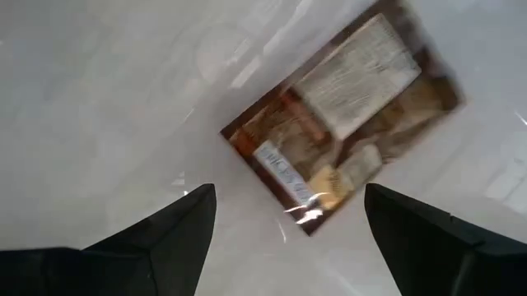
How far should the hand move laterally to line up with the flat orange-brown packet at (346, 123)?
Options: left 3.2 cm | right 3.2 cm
right 3.2 cm
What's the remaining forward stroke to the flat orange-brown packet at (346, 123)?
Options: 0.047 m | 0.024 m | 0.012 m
0.047 m
